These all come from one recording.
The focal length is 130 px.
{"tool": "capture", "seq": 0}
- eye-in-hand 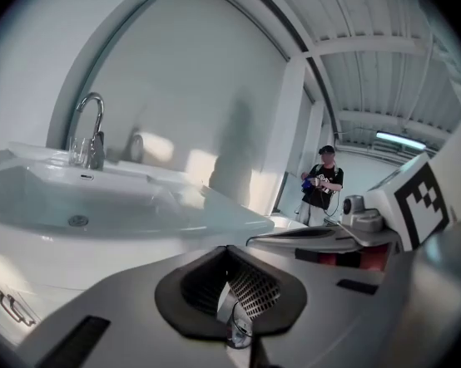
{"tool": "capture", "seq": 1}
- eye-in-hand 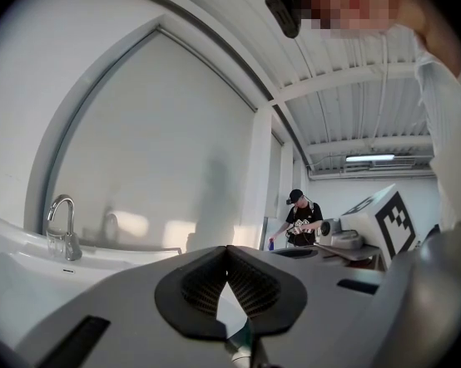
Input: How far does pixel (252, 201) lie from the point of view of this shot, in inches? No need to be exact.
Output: It's 47 inches away.
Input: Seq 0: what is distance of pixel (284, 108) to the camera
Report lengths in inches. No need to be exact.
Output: That's 44 inches.
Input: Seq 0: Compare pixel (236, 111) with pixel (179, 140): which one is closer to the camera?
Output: It looks like pixel (179, 140) is nearer.
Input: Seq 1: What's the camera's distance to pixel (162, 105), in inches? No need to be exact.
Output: The camera is 26 inches from pixel (162, 105).
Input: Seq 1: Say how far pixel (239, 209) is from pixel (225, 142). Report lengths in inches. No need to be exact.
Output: ~25 inches
